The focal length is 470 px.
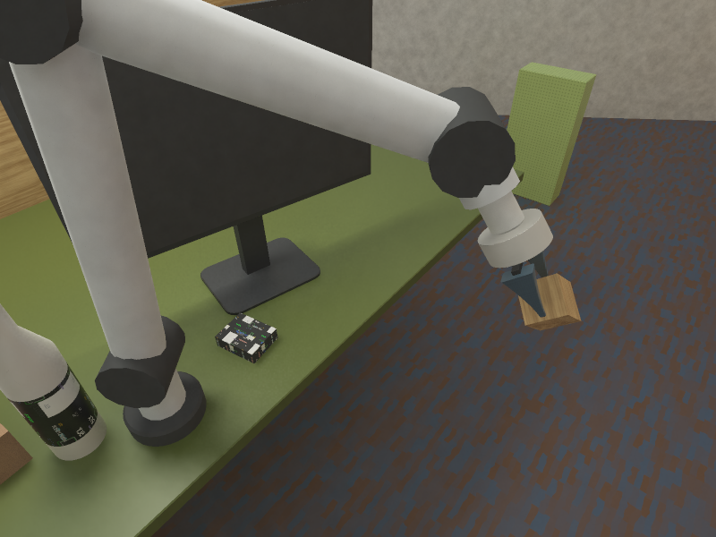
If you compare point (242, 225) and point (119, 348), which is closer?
point (119, 348)

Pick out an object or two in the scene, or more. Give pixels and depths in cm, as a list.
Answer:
- box [246, 337]: 83.7 cm
- block [552, 304]: 56.3 cm

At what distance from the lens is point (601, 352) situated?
181.1cm

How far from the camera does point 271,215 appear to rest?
1188 millimetres

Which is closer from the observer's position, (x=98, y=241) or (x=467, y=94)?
(x=98, y=241)

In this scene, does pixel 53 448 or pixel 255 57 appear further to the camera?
pixel 53 448

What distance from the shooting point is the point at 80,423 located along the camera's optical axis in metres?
0.665

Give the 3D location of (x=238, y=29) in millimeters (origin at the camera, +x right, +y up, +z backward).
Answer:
(-102, 205, -398)

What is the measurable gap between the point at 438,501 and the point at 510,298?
96.8cm

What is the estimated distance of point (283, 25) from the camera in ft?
2.468

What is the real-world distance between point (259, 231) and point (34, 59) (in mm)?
604

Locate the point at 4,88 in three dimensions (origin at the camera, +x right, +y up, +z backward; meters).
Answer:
(-0.441, 0.225, -0.581)

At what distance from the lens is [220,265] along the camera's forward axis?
102.0 cm

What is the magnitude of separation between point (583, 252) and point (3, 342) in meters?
2.319

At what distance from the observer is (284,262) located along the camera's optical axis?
102.5 cm

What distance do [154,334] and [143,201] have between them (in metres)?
0.264

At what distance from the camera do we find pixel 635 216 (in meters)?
2.528

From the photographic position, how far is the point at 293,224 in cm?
115.6
